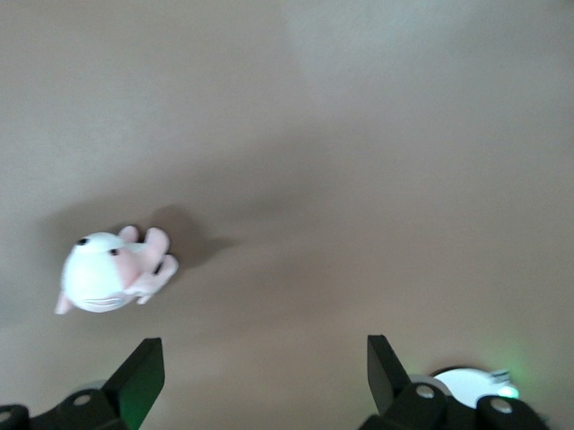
The pink toy located at (110,269) is how far from the camera, in metres? Return JSON.

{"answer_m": 0.480}

What's the pink toy located at (110,269)'s width, in metres? Return JSON.

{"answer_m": 0.107}

The length of the pink toy located at (110,269) is what, in metres? Return JSON.

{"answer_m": 0.170}

